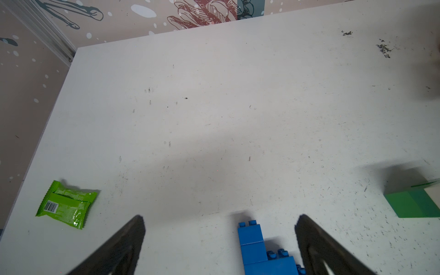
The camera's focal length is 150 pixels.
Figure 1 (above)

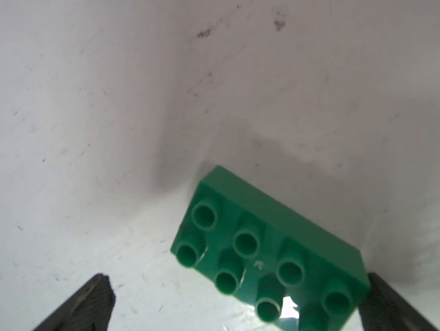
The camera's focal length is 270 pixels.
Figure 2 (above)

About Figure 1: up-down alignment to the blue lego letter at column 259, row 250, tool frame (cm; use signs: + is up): -13
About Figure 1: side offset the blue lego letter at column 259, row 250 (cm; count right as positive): +5
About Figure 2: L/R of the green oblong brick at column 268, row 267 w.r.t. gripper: right
